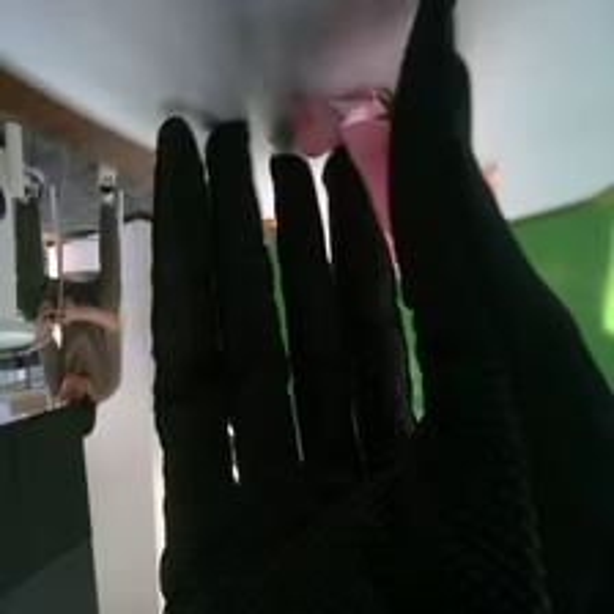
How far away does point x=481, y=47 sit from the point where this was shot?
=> I'd estimate 12.3 centimetres.
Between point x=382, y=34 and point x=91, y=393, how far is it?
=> That's roughly 235.8 centimetres.
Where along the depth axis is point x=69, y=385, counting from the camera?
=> 189.3 centimetres.
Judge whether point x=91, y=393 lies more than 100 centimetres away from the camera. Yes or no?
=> Yes
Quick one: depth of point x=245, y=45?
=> Close to 9.9 centimetres.
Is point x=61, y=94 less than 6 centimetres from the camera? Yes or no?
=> No
